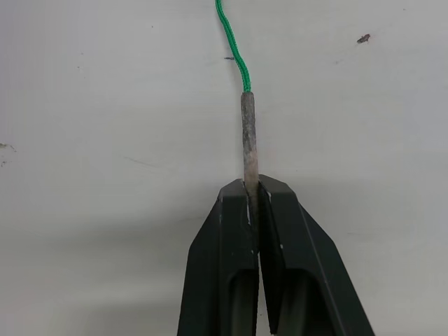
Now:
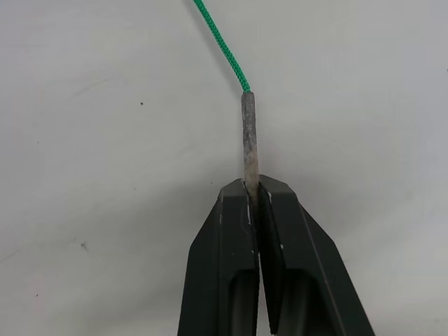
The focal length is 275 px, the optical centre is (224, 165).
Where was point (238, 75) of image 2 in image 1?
moved
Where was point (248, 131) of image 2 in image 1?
moved
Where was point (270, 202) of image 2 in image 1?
on the gripper
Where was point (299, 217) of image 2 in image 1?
on the gripper
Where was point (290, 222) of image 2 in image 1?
on the gripper
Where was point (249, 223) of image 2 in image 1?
on the gripper
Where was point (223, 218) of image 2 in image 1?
on the gripper
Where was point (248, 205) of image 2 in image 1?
on the gripper
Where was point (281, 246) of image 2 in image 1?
on the gripper
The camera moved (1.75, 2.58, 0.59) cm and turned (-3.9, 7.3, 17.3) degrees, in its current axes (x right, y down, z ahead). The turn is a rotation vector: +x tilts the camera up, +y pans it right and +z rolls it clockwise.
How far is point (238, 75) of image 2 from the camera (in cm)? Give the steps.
In image 1: it moved, so can't triangulate
Depth by eye ≈ 10.0 cm
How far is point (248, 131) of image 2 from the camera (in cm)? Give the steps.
In image 1: it moved, so can't triangulate
Depth by eye ≈ 9.3 cm
